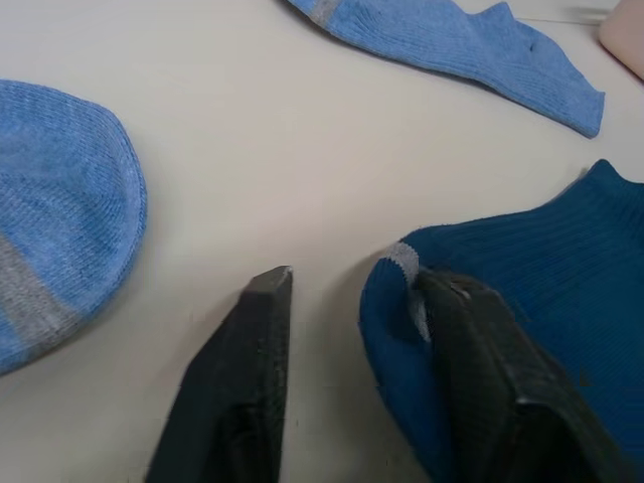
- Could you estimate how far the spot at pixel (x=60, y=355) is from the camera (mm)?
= 74
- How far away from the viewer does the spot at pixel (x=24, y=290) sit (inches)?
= 2.9
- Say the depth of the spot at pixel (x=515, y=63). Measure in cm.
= 23.3
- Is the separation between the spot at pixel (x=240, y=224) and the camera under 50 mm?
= no
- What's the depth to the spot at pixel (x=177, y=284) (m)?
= 0.090
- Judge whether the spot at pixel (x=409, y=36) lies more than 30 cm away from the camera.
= no
